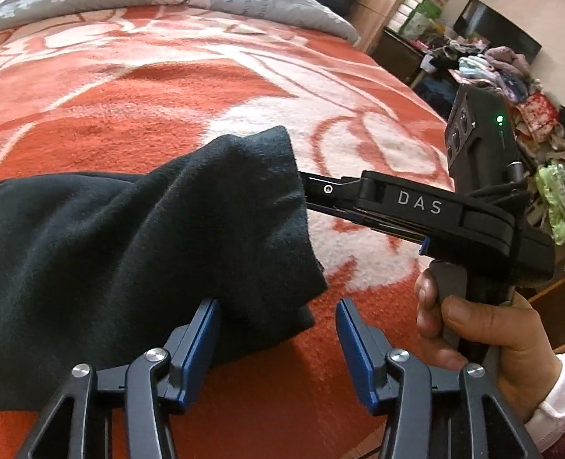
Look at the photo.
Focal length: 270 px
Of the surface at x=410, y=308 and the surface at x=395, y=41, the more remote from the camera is the surface at x=395, y=41.
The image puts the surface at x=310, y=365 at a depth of 18.8 centimeters.
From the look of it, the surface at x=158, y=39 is 44.4 centimeters from the camera.
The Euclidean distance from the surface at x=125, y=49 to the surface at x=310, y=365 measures 61.4 centimeters.
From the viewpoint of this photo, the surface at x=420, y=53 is 149.1 centimeters away.
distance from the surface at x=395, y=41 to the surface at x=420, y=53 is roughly 25.3 centimeters
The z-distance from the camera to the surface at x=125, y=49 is 38.7 centimeters.
